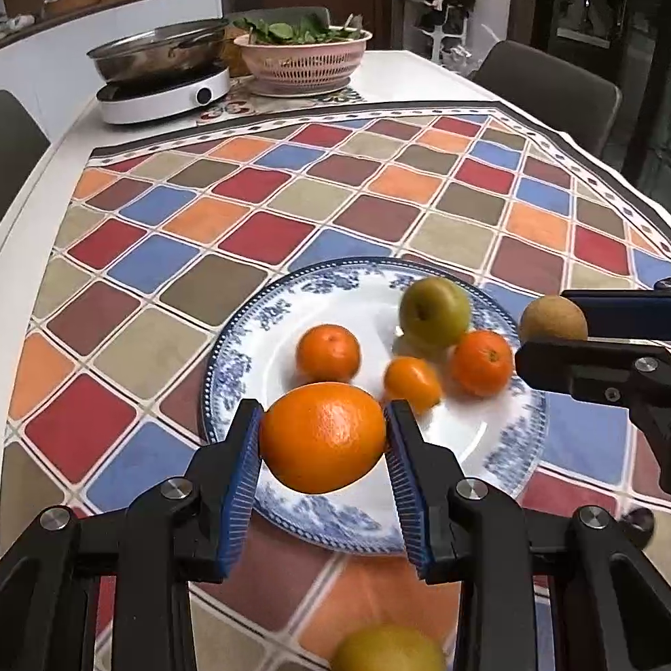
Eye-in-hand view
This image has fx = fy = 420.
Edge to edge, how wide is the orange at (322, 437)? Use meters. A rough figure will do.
The orange at (322, 437): about 0.03 m.
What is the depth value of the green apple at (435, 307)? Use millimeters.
252 mm from the camera.
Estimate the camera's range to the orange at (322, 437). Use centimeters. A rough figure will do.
I'd estimate 10 cm.
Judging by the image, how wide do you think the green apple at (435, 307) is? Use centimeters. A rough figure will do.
Close to 5 cm.
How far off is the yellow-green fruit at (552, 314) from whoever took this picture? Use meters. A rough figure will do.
0.15 m.
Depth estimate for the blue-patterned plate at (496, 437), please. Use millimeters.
Roughly 223 mm.
